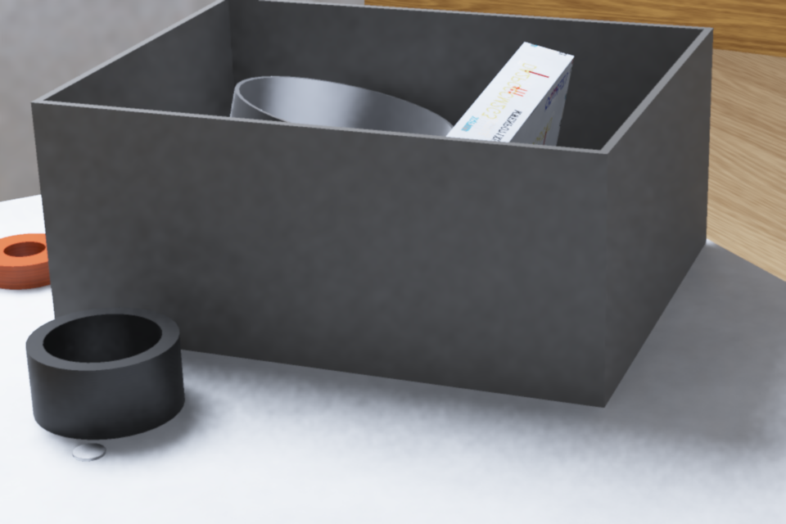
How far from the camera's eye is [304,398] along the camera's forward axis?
1.22m

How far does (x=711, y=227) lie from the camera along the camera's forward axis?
3.52m

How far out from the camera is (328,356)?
4.117 ft

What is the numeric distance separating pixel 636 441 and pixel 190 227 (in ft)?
1.09

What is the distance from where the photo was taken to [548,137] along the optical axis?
135.5cm

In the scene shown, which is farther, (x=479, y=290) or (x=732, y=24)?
(x=732, y=24)

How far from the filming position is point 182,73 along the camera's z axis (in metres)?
1.46

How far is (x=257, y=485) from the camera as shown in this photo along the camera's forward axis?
1.11 m

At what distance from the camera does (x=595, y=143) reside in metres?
1.45

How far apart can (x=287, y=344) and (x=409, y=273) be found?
10.9 centimetres

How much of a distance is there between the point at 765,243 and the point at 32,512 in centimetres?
250.9

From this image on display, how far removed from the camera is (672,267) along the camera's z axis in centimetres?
134.3

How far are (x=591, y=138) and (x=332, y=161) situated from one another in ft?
1.04

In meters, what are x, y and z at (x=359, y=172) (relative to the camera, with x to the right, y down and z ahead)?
(-0.021, -0.057, 1.195)

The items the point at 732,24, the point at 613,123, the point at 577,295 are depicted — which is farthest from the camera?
the point at 732,24

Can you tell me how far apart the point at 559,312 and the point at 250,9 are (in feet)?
1.52

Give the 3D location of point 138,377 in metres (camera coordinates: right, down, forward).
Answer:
(-0.158, 0.072, 1.167)

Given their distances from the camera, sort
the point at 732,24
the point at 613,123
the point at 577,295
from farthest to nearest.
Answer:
the point at 732,24 → the point at 613,123 → the point at 577,295

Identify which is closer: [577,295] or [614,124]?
[577,295]

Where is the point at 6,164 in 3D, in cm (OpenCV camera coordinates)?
(-38.5, -9.7, 186.9)

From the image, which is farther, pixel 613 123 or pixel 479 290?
pixel 613 123

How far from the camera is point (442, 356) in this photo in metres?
1.22

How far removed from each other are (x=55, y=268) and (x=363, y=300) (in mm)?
232
